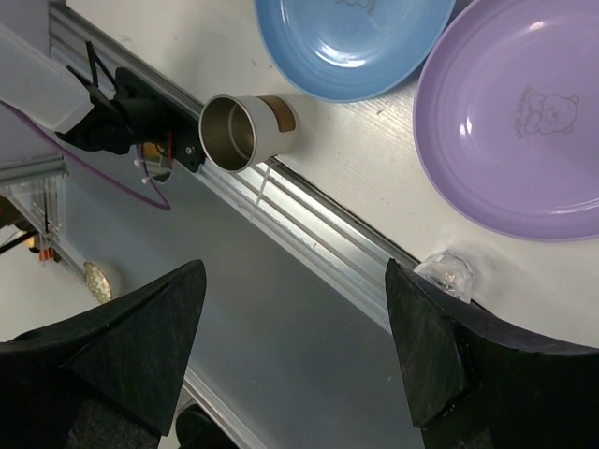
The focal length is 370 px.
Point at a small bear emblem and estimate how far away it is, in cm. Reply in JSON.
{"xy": [552, 114], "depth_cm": 28.3}
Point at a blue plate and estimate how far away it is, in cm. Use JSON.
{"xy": [343, 50], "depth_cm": 35.6}
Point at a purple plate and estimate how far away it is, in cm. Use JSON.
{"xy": [506, 109], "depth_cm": 29.9}
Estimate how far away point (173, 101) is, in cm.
50.5
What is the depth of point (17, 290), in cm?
226.8
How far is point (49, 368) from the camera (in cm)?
6.0
